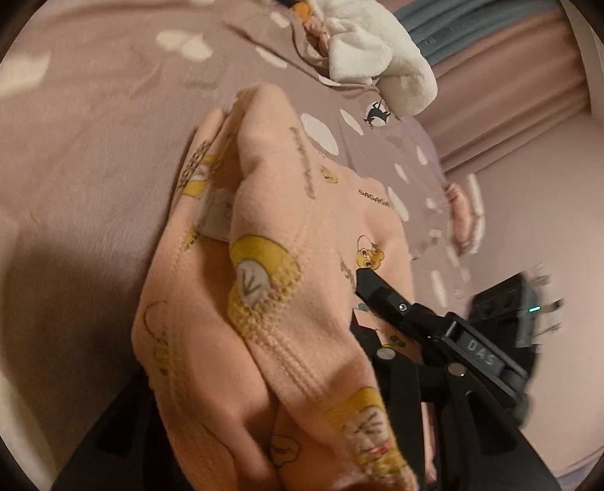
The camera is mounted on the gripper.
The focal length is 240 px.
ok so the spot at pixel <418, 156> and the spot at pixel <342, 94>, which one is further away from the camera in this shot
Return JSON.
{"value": "spot at pixel <418, 156>"}

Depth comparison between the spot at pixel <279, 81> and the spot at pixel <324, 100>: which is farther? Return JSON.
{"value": "spot at pixel <324, 100>"}

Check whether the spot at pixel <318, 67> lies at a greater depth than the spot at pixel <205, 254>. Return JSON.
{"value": true}

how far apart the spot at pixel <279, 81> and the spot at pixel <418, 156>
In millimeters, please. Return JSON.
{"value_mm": 483}

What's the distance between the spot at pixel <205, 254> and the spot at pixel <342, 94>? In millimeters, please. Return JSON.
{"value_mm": 512}

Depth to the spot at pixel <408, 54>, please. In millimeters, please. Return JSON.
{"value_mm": 396}

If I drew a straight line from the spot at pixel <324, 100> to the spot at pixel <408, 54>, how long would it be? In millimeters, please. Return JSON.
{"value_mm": 319}

